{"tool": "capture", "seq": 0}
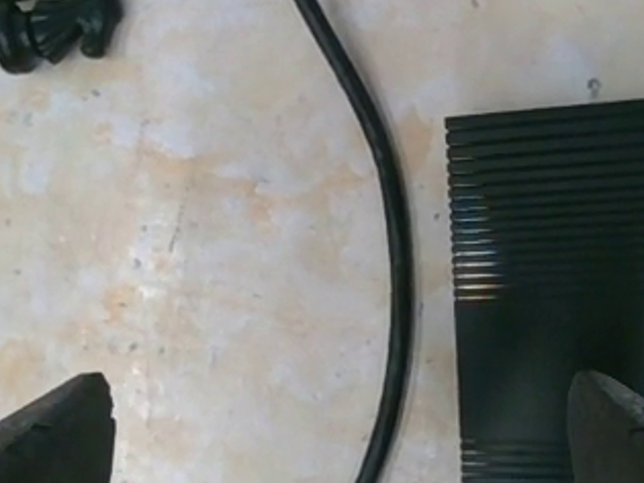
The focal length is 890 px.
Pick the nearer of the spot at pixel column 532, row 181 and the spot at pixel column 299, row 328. The spot at pixel column 532, row 181.
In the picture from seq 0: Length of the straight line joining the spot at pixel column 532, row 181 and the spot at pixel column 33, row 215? About 17.8 cm.
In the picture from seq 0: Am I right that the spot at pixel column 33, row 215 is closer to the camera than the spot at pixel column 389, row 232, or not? No.
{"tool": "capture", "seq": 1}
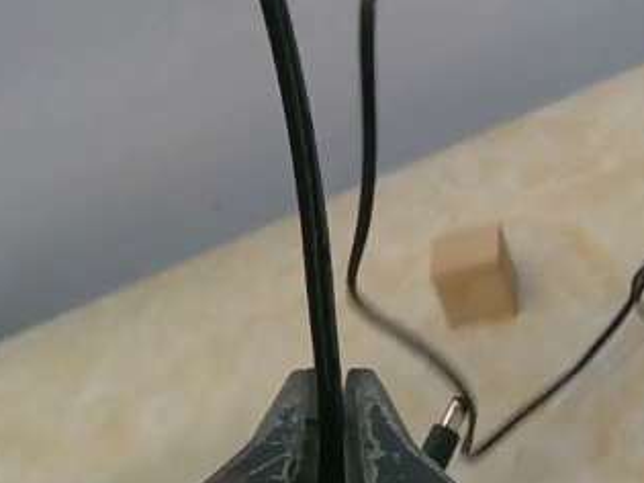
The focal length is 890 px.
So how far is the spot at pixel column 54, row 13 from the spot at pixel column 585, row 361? About 36.1 cm.
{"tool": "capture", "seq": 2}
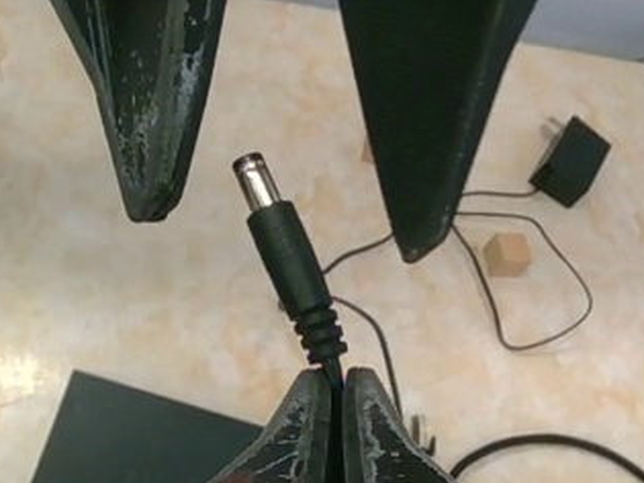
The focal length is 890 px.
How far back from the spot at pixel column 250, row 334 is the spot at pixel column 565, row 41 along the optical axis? About 36.0 cm.
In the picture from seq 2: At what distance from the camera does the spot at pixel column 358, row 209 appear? About 67.0 cm.
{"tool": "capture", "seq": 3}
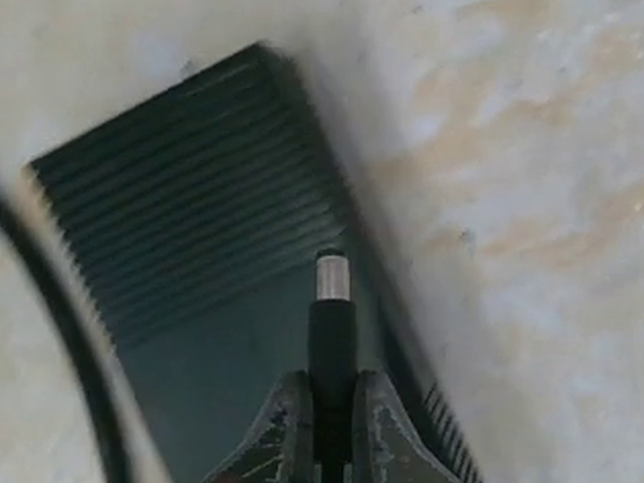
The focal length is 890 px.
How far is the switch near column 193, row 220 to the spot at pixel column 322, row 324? About 7.3 cm.
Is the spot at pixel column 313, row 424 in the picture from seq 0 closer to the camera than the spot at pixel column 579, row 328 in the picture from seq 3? No.
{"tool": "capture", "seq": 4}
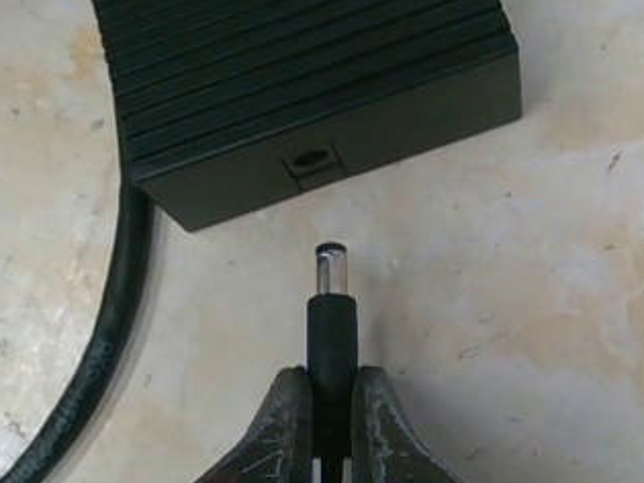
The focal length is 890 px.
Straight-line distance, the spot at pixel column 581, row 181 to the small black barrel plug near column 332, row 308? About 5.2 cm.
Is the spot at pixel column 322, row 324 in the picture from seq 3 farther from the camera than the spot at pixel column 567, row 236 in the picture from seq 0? No.
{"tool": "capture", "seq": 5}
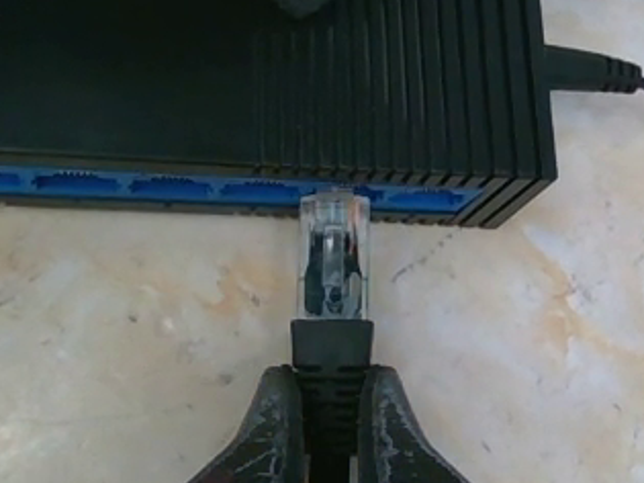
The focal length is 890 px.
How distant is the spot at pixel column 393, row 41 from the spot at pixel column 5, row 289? About 7.6 cm.
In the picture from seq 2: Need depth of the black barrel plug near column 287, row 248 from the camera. About 13.9 cm.
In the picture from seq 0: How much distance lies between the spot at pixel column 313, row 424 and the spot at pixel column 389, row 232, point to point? About 6.6 cm.
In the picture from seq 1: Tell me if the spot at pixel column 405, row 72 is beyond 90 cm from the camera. No.
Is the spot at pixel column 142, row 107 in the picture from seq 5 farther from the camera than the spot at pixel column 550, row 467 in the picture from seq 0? No.
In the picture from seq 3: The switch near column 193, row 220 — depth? About 20.7 cm.
